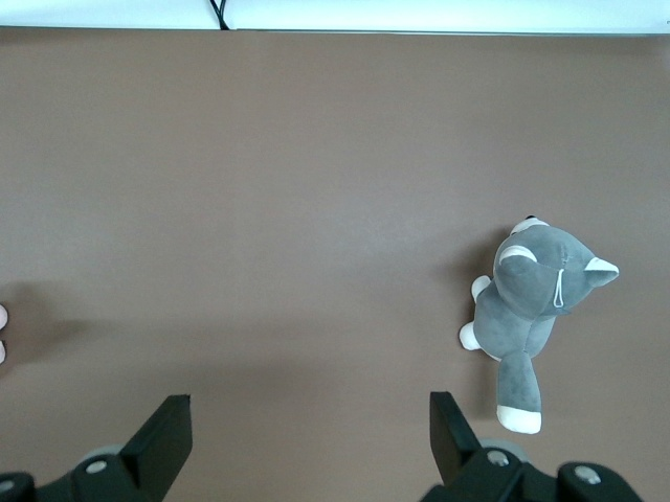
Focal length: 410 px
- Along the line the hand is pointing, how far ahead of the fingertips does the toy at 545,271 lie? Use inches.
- 11.9 inches
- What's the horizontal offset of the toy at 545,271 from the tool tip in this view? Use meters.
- 0.254 meters to the right
